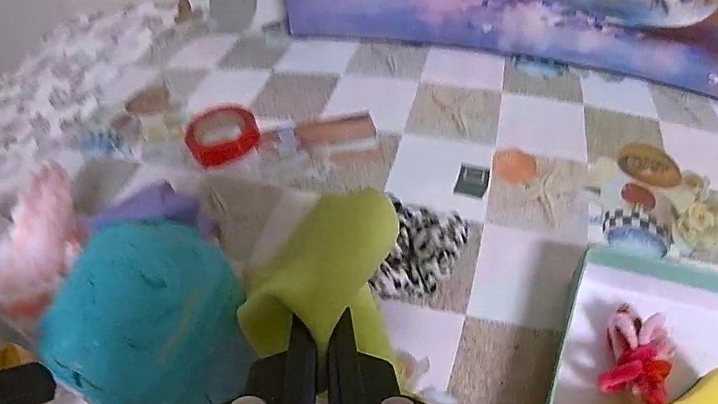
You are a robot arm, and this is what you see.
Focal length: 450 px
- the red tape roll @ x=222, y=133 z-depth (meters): 0.340
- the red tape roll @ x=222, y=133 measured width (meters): 0.055
